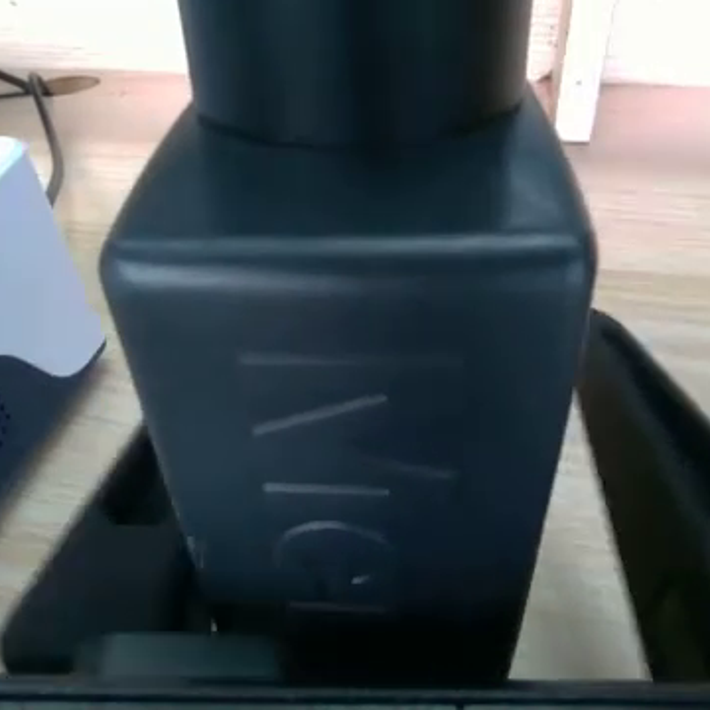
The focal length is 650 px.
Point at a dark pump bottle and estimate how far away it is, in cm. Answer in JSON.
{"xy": [350, 257], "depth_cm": 5.0}
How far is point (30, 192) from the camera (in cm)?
15.6
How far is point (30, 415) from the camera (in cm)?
15.9
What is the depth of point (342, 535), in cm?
6.7
